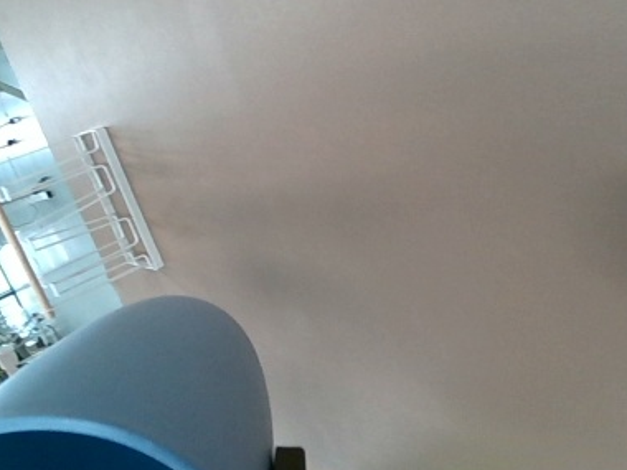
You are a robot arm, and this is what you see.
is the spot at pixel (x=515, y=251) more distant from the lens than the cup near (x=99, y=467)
yes
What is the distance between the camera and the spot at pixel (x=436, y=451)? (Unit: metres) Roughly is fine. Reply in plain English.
The spot at pixel (x=436, y=451) is at a depth of 0.59 metres.
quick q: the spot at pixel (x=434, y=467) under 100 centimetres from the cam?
yes
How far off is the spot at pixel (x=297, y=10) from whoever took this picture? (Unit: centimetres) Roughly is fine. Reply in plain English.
The depth of the spot at pixel (x=297, y=10) is 47 centimetres.
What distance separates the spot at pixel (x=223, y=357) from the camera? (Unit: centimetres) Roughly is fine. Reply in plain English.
The spot at pixel (x=223, y=357) lies at roughly 16 centimetres from the camera.
